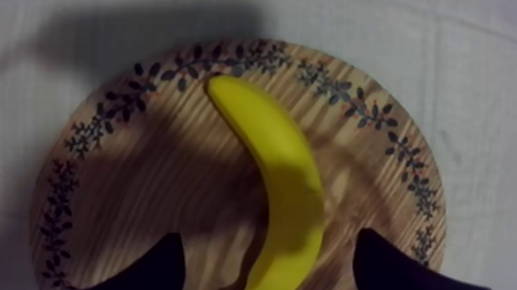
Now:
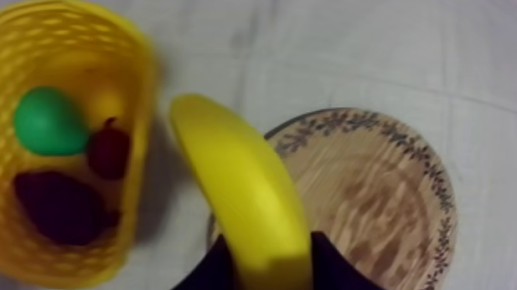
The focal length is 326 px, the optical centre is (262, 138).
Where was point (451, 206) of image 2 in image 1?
[435, 209]
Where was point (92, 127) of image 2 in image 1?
out of view
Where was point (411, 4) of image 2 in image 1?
out of view
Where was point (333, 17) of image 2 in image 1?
out of view
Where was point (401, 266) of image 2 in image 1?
out of view
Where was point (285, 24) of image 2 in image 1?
out of view
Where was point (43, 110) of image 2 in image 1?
out of view
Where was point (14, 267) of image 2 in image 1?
out of view
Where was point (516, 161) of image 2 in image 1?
out of view
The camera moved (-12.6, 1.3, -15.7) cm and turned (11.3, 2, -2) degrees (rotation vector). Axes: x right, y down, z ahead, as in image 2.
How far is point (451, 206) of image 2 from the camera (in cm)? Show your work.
Same point in image 1: (435, 209)
Lens distortion: too large to triangulate
Depth ≈ 37.1 cm
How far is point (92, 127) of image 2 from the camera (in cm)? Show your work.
Same point in image 1: out of view, so can't triangulate
Depth ≈ 31.2 cm
